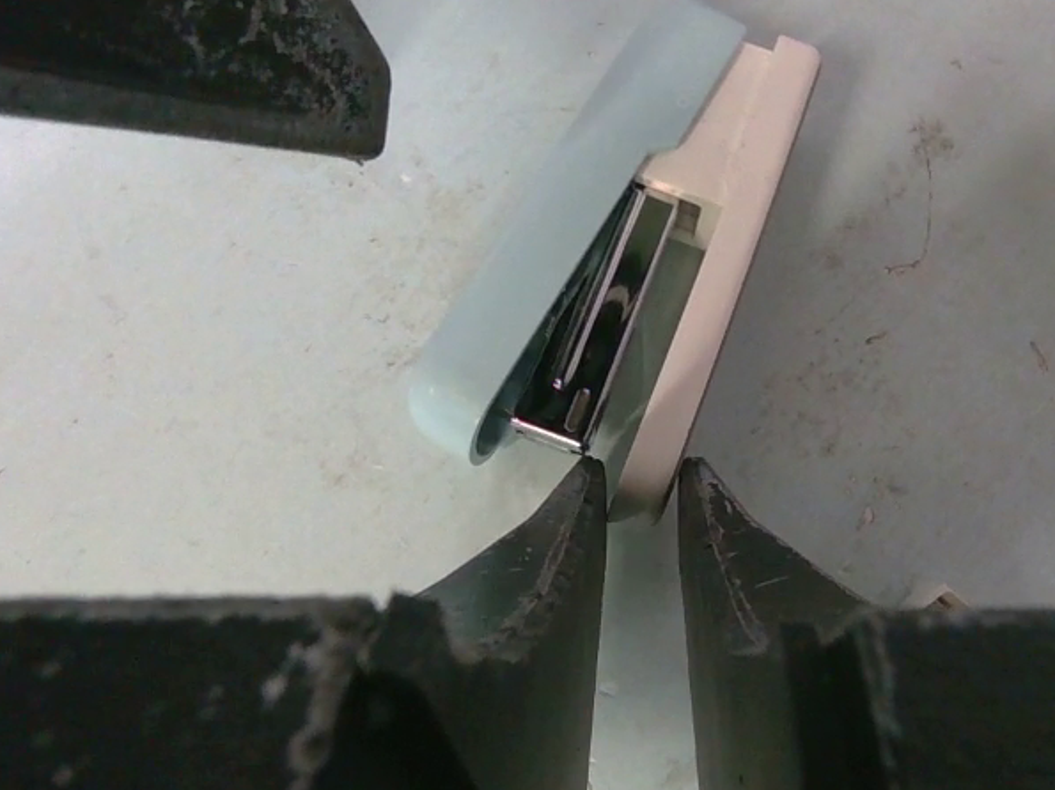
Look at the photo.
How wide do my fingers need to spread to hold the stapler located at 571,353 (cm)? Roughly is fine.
4
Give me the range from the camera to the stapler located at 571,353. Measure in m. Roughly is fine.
0.14
